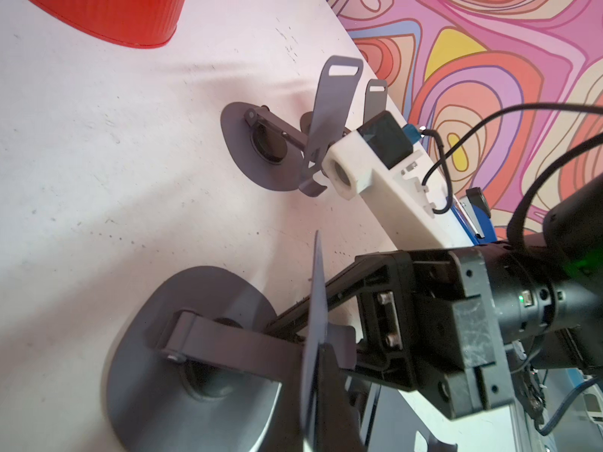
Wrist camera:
Estimate the distance between the camera and the spot at (320,400).
[a] 70 millimeters
[b] 132 millimeters
[c] 37 millimeters
[d] 20 millimeters
[a] 70 millimeters
depth of the spot at (434,345)
[a] 221 millimeters
[b] 125 millimeters
[c] 40 millimeters
[d] 70 millimeters
[b] 125 millimeters
Checking: how far is the spot at (25,200) from my camera right now?
[a] 73 millimeters
[b] 105 millimeters
[c] 50 millimeters
[d] 150 millimeters
[b] 105 millimeters
